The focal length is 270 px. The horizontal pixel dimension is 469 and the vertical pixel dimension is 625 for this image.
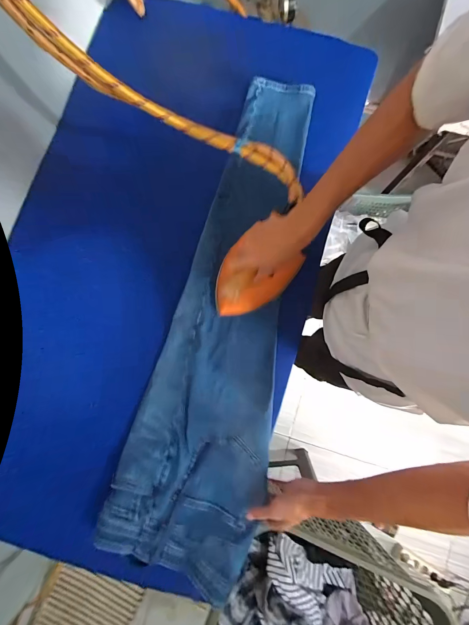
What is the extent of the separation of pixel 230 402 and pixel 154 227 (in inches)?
18.82

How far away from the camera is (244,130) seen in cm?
60.5

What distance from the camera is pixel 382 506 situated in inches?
14.77

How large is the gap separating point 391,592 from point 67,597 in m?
1.402

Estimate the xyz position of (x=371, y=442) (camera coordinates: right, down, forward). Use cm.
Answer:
(63.9, 61.0, 125.8)

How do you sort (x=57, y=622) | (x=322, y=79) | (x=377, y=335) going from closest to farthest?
1. (x=377, y=335)
2. (x=322, y=79)
3. (x=57, y=622)

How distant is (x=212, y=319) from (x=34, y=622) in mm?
1654

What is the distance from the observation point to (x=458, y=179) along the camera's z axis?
0.770 feet

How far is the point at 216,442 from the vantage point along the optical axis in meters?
0.513

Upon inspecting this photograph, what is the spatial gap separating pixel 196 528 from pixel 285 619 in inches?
14.93

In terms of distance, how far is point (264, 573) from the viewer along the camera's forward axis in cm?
68.3

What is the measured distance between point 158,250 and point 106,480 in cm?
51.3

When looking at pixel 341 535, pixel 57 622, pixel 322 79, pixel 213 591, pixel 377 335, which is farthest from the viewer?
pixel 57 622

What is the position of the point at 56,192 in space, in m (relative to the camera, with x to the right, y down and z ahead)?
(-0.410, -0.278, 0.621)

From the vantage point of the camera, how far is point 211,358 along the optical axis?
54.2 cm

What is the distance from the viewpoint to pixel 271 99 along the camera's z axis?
597 mm

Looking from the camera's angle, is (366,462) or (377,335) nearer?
(377,335)

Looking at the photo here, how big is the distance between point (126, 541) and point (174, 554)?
87 millimetres

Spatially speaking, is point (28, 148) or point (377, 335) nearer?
point (377, 335)

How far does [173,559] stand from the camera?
0.479 meters

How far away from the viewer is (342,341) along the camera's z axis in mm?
456

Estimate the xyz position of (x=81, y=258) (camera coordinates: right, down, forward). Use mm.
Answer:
(-358, -127, 630)

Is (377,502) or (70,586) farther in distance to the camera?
(70,586)
